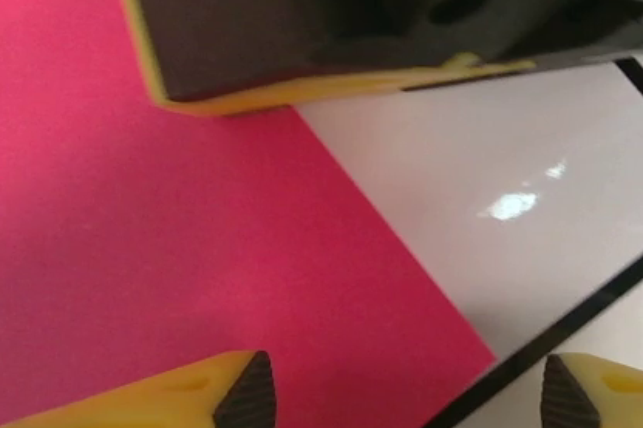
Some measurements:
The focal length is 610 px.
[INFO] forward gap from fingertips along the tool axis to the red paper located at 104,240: 31 mm
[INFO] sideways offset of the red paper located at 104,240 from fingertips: left: 60 mm
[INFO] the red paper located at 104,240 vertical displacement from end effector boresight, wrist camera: up: 4 mm
